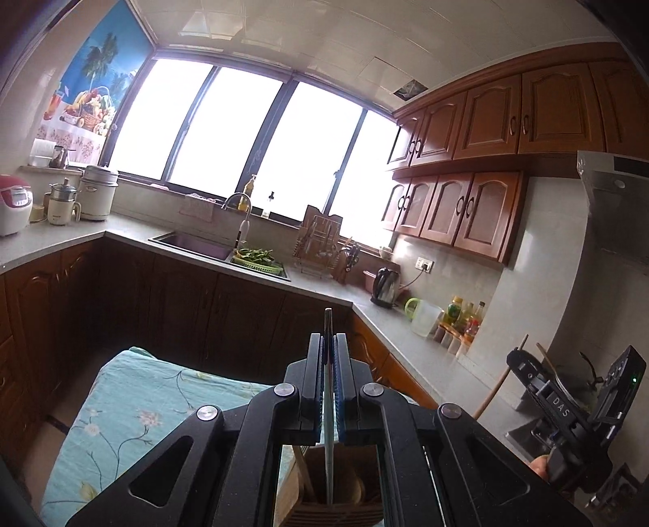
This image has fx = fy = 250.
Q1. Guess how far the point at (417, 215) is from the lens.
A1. Roughly 1.56 m

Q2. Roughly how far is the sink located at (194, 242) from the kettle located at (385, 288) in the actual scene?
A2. Roughly 1.30 m

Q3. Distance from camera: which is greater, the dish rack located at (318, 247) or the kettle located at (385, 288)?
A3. The dish rack

